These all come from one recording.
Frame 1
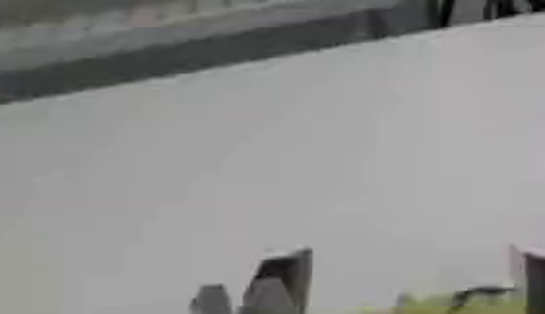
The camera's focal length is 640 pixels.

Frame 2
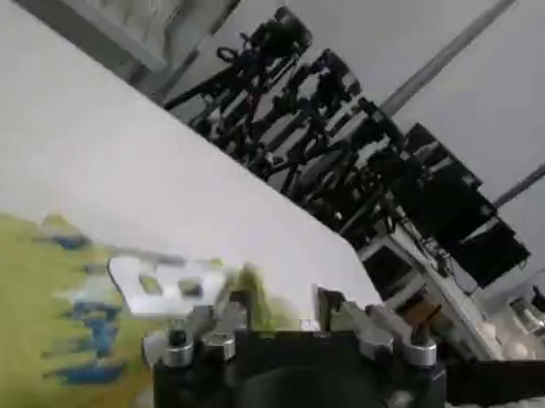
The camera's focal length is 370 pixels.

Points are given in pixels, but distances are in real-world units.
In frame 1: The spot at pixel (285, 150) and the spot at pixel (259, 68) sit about 0.174 m from each other.
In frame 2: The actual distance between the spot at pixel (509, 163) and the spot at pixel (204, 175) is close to 2.493 m.
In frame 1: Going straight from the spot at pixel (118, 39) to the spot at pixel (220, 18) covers 0.162 m.
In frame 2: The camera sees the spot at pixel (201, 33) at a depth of 0.869 m.
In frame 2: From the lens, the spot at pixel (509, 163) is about 2.394 m away.
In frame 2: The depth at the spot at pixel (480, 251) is 1.970 m.
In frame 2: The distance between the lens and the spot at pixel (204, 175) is 0.518 m.
